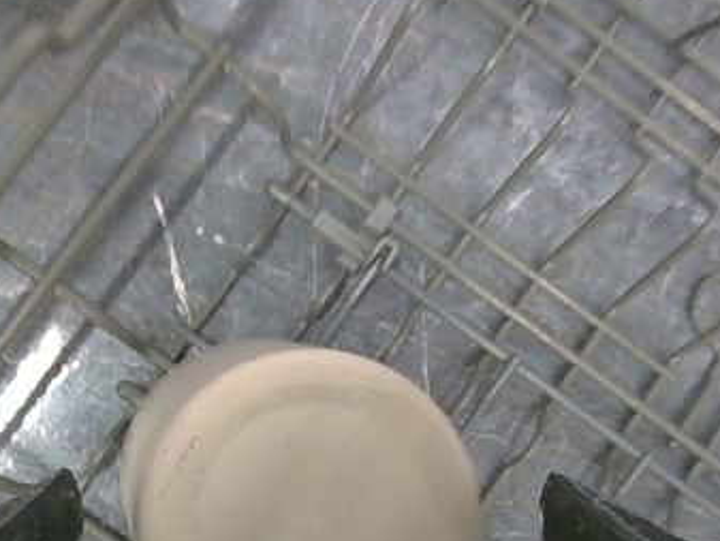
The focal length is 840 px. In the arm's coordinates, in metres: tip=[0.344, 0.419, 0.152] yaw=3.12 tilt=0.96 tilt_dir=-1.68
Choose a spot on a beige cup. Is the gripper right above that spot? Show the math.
Beige cup: at (298, 486)
Where the gripper would land: (310, 499)
Error right in the picture ≈ -0.003 m
Error up in the picture ≈ 0.002 m
Picture right, in the arm's axes = (cos(yaw), sin(yaw)) = (cos(3.12), sin(3.12)) = (-1.000, 0.022)
Picture up, in the arm's axes = (-sin(yaw), cos(yaw)) = (-0.022, -1.000)
Move = error right · picture right + error up · picture up = -0.003 · (-1.000, 0.022) + 0.002 · (-0.022, -1.000) = (0.003, -0.002) m
Target = tip + move = (0.344, 0.419) + (0.003, -0.002) = (0.347, 0.417) m
Distance to move = √(0.003² + (-0.002)²) = 0.004 m
Lined up (within 0.02 m)? 0.004 < 0.02, so yes
